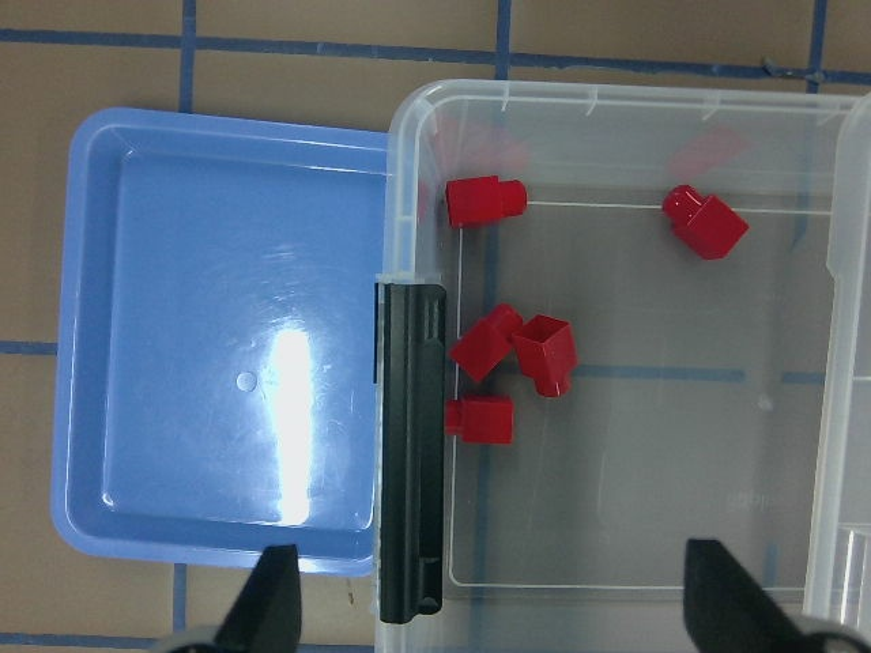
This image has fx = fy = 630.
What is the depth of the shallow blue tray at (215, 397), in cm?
47.1
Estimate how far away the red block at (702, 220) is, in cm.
45.3
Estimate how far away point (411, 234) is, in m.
0.32
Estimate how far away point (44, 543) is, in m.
0.50
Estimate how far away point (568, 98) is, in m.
0.32
